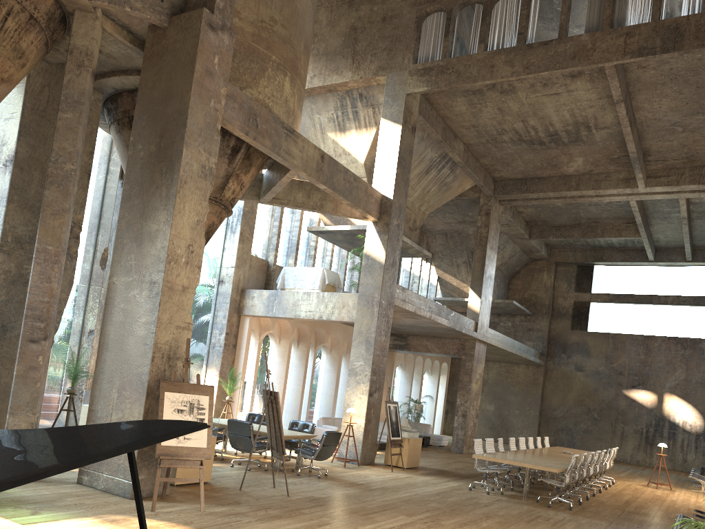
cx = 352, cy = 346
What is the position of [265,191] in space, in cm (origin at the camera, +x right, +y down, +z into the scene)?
(-193, -344, 1343)

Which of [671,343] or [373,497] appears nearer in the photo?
[373,497]

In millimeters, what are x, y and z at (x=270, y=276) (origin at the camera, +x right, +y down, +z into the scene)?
(-2397, -2033, 17628)

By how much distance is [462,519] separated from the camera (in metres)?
9.09

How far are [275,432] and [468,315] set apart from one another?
41.4ft

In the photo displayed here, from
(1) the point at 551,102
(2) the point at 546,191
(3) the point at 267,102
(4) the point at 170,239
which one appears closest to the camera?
(4) the point at 170,239

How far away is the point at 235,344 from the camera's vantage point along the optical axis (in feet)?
54.7

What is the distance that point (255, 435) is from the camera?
42.1 ft

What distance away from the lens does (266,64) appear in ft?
34.8

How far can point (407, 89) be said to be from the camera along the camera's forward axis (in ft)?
47.0

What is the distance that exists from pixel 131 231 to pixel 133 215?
0.23 m

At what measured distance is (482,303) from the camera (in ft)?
67.5

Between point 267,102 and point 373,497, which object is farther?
point 267,102

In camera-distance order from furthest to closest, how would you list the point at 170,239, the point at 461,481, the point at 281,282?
the point at 281,282
the point at 461,481
the point at 170,239

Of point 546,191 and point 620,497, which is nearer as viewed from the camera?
point 620,497

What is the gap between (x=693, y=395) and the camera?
82.7 ft

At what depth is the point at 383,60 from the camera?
14767 mm

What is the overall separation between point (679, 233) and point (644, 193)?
6.27 metres

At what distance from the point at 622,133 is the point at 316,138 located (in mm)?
8263

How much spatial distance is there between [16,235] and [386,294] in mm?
7714

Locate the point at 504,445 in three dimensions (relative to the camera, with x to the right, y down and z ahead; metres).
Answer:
(6.81, 4.45, 27.02)

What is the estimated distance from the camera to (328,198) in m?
14.1

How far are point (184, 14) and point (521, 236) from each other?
63.4 ft
